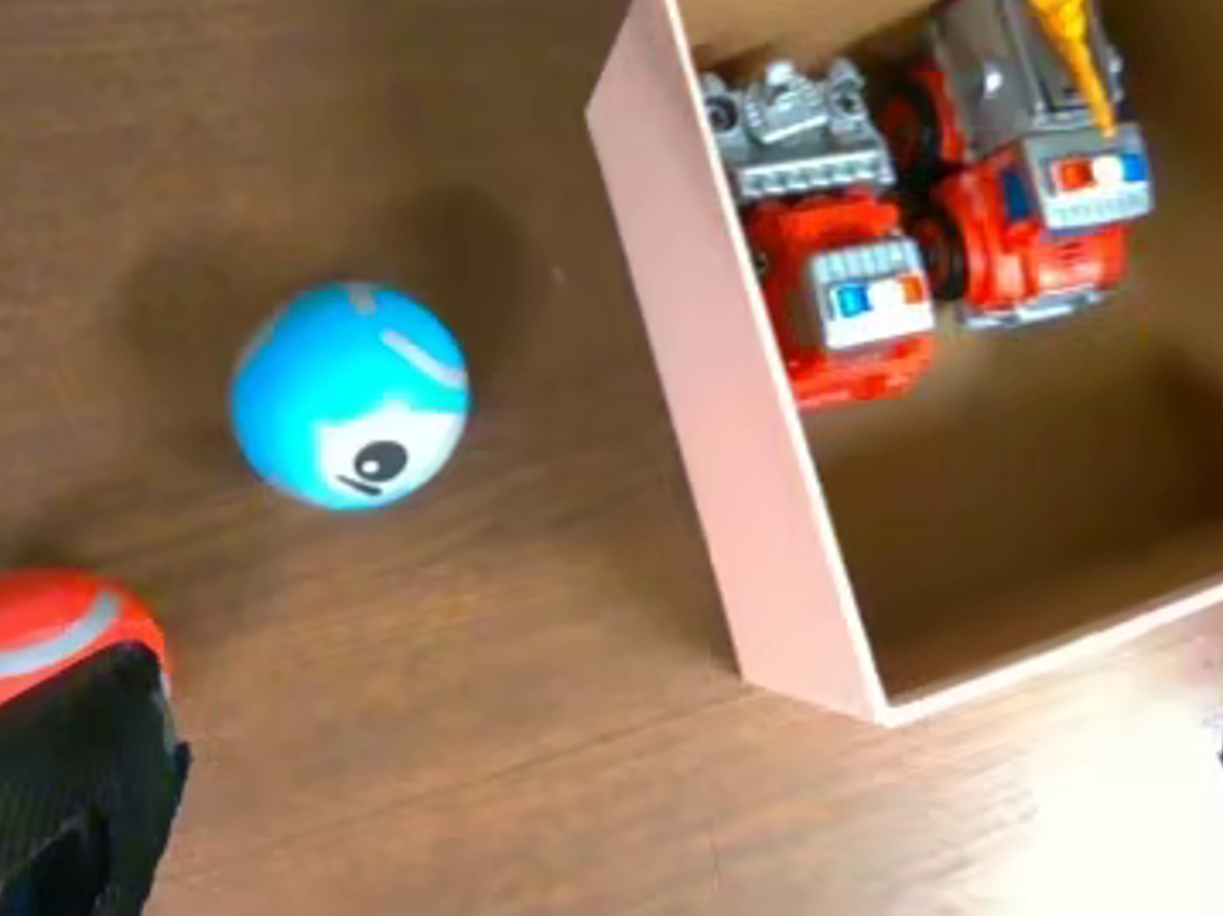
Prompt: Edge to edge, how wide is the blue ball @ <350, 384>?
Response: Maybe 0.057 metres.

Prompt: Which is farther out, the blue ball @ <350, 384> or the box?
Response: The box, I'd say.

